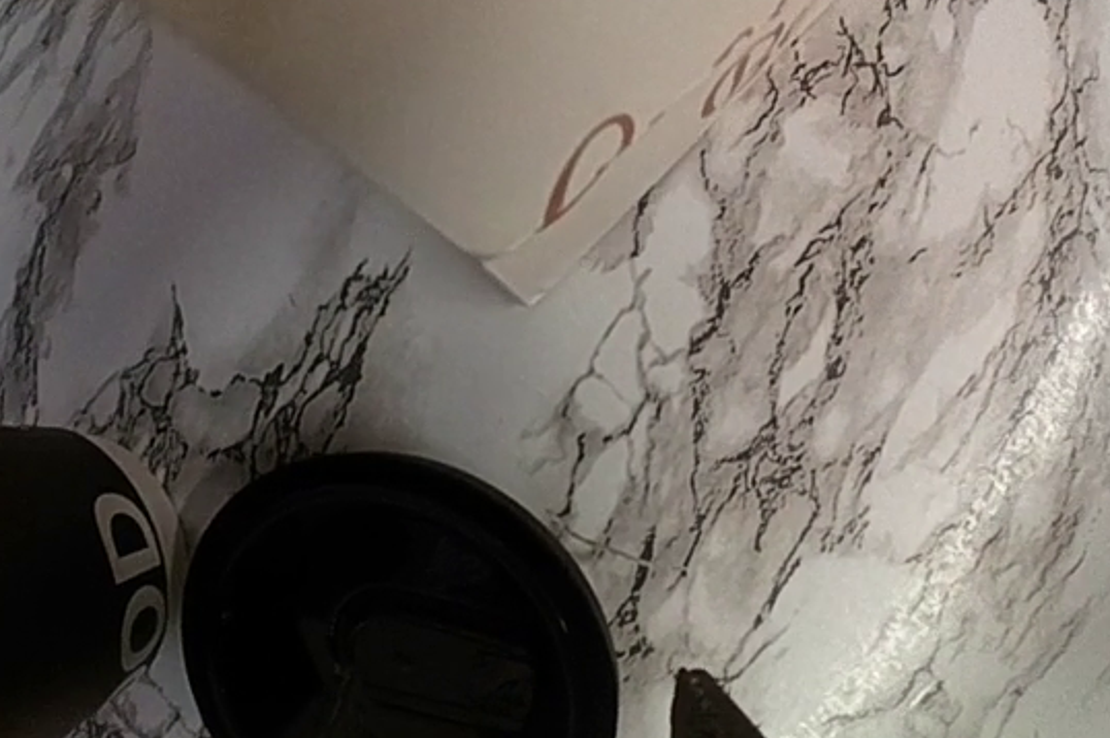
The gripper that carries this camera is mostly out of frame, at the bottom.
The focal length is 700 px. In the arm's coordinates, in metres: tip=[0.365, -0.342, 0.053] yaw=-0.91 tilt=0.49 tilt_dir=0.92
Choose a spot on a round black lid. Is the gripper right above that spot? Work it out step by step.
Round black lid: pixel (397, 642)
Spot straight below the gripper: (538, 645)
Offset right in the image ≈ -0.029 m
Offset up in the image ≈ -0.004 m
Image right, in the arm's axes = (cos(yaw), sin(yaw)) = (cos(-0.91), sin(-0.91)) = (0.614, -0.790)
Image up, in the arm's axes = (-sin(yaw), cos(yaw)) = (0.790, 0.614)
Move = offset right * image right + offset up * image up = -0.029 * (0.614, -0.790) + (-0.004) * (0.790, 0.614) = (-0.021, 0.020) m
Target = tip + move = (0.365, -0.342) + (-0.021, 0.020) = (0.344, -0.322) m
Length of the move = sqrt((-0.021)^2 + 0.020^2) = 0.029 m
Lined up (within 0.02 m)? 0.029 >= 0.02, so no
